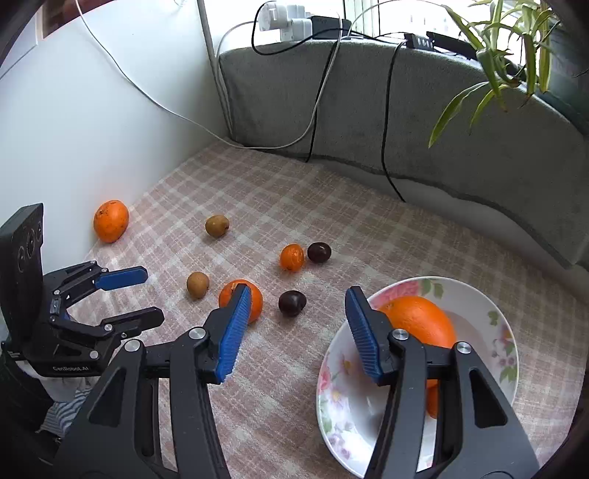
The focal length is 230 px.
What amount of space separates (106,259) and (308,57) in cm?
41.9

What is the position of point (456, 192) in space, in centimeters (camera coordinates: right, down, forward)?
(20.6, -5.2, 23.5)

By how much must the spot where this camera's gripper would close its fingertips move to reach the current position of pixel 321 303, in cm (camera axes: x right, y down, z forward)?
(2.2, 2.9, 7.6)

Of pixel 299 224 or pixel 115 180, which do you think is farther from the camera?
pixel 115 180

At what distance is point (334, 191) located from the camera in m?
0.31

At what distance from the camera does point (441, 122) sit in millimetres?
114

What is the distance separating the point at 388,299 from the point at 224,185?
289 mm

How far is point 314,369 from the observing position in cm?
16.6

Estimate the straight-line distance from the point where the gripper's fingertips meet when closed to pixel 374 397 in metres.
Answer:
0.11

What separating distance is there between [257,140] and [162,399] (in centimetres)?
44.8

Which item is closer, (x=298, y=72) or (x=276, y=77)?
(x=298, y=72)

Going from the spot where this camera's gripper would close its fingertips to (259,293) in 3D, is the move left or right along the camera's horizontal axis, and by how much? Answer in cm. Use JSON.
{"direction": "left", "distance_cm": 3.4}

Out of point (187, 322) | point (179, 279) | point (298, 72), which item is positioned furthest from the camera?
point (298, 72)

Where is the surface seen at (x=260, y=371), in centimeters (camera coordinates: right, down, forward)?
(-3.0, 11.8, 16.6)

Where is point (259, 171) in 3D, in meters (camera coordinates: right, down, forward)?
(-0.060, -0.100, 0.358)

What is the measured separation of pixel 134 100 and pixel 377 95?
1.270 ft

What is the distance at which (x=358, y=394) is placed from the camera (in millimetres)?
135

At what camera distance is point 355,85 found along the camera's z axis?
0.766 feet

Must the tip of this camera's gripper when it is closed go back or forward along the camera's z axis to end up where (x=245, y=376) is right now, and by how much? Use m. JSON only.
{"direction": "forward", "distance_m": 0.034}

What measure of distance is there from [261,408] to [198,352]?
12.5 centimetres

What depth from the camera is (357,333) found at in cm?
9.2

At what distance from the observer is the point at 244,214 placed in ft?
0.97

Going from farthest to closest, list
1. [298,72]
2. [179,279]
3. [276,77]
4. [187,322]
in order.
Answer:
[276,77] > [298,72] > [179,279] > [187,322]

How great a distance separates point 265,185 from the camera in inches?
13.05

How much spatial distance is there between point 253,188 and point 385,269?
21.7 centimetres

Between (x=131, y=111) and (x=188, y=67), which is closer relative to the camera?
(x=131, y=111)

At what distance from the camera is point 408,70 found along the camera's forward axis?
17.8 cm
